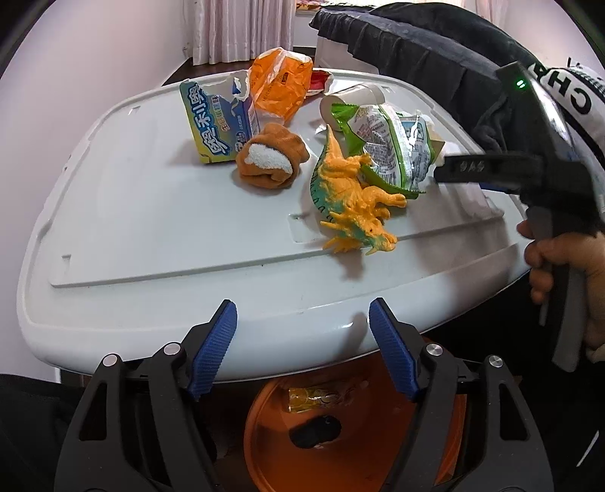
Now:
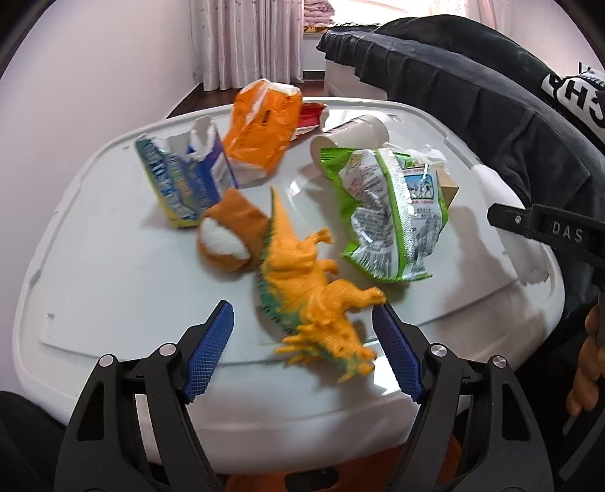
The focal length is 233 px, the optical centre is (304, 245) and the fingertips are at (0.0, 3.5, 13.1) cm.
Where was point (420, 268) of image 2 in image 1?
[416, 188]
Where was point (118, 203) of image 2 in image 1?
[138, 151]
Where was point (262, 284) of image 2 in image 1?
[315, 182]
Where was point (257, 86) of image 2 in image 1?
[274, 53]
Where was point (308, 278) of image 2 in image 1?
[351, 180]
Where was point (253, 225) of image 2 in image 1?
[296, 147]
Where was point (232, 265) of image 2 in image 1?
[279, 179]
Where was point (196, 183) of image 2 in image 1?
[236, 120]
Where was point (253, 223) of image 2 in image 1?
[295, 146]
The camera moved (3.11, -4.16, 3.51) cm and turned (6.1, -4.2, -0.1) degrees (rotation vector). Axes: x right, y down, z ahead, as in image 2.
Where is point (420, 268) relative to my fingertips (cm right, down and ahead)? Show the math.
Same point in image 1: (416, 188)
Lens distortion: too large to triangulate
Estimated depth ≈ 12.7 cm
Right of the camera ≈ 7.0 cm
Down from the camera ≈ 1.4 cm
From the fingertips = (right, down, depth) − fingertips = (7.0, 1.4, 12.7) − (0.0, 3.5, 13.1) = (7.0, -2.1, -0.4) cm
Would closing now pinch that exact spot? no
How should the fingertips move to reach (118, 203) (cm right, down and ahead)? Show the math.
Same point in image 1: (138, 151)
Lens distortion: too large to triangulate
Estimated depth ≈ 19.9 cm
Right of the camera ≈ -21.0 cm
Down from the camera ≈ -4.9 cm
From the fingertips = (right, down, depth) − fingertips = (-21.0, -4.9, 19.9) − (0.0, 3.5, 13.1) = (-21.0, -8.4, 6.8) cm
Would closing now pinch that exact spot? no
